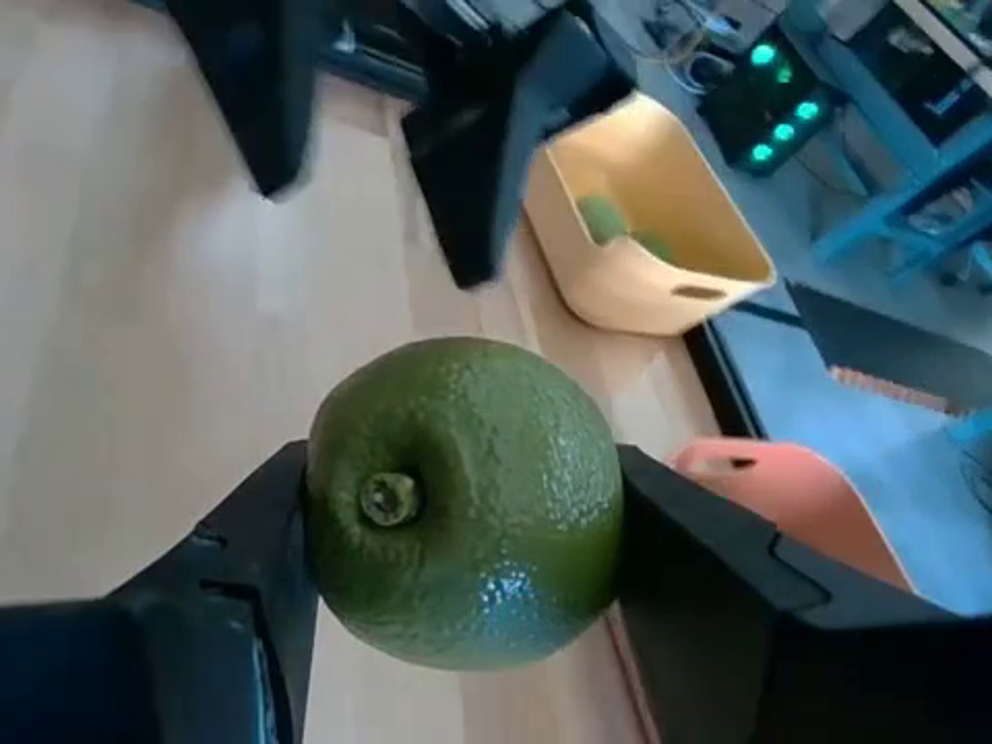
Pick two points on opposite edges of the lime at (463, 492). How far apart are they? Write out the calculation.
Actual size ≈ 4.3 cm
Edges: (463, 337), (463, 670)
Apparent size = 670 - 337 = 333 px
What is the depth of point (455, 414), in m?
0.082
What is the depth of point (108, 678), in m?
0.044
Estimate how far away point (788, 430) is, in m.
2.150
